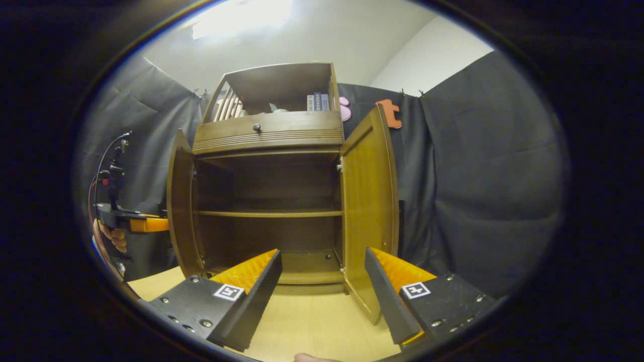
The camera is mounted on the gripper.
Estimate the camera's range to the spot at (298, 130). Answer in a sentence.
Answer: Relative to the camera, the spot at (298, 130) sits at a depth of 50cm.
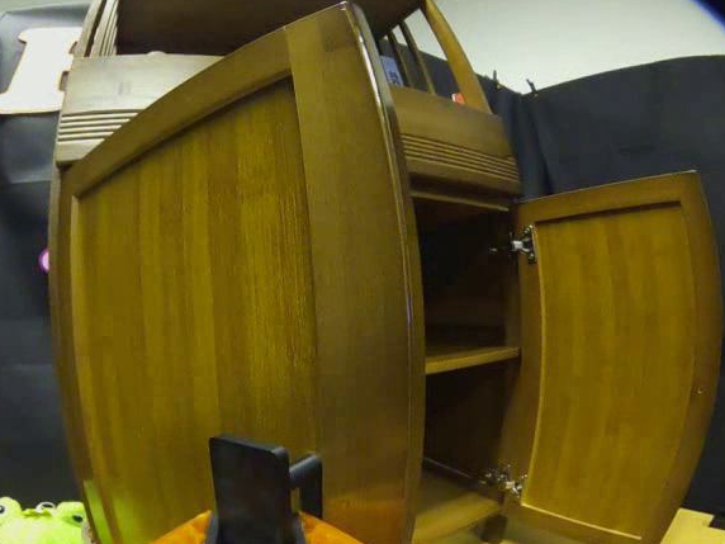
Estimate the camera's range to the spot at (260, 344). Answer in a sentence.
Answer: Relative to the camera, the spot at (260, 344) sits at a depth of 16cm.
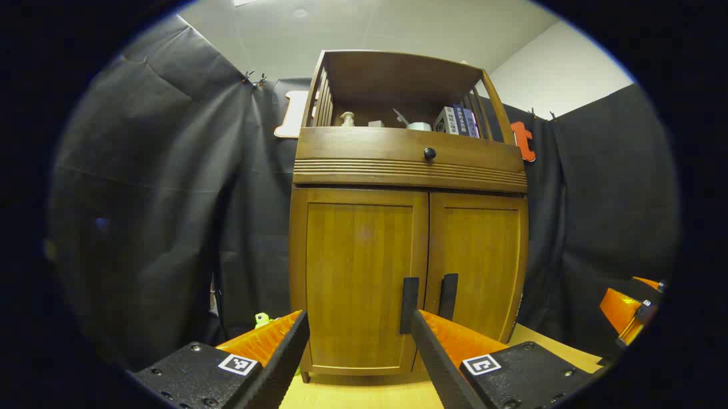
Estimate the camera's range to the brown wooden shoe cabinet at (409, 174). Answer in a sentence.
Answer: Relative to the camera, the brown wooden shoe cabinet at (409, 174) sits at a depth of 42cm.
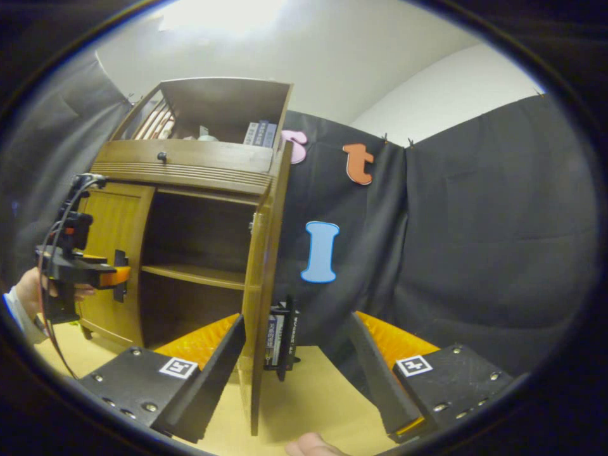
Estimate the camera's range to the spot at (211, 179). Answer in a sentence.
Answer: Relative to the camera, the spot at (211, 179) sits at a depth of 45cm.
